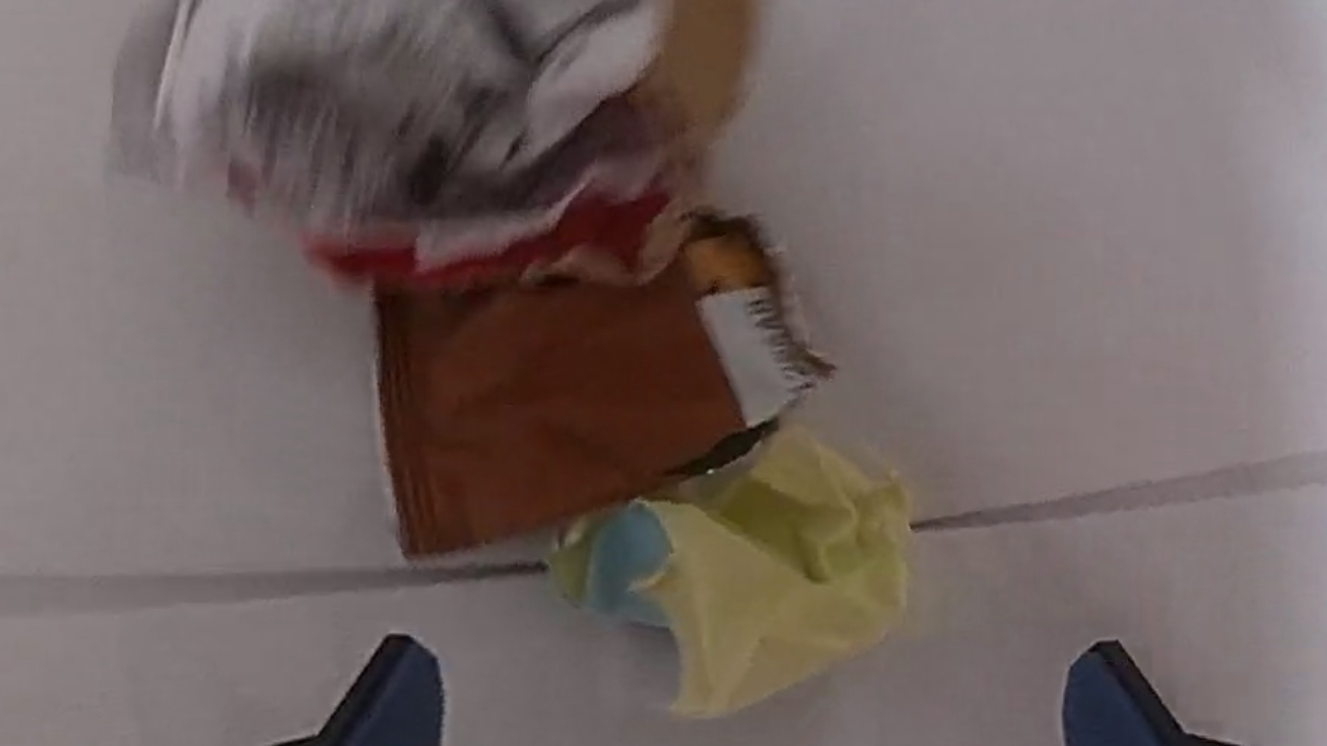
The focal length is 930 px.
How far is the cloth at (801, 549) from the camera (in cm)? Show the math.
Actual span ~ 4.4 cm
Endpoints: (643, 623), (906, 501)
Apparent span = sqrt((906 - 643)**2 + (623 - 501)**2) = 290 px
Depth = focal length * actual span / apparent span = 930 * 4.4 / 290 = 14.1 cm
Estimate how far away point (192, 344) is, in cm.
12.9
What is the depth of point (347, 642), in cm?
13.0
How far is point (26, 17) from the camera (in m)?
0.124
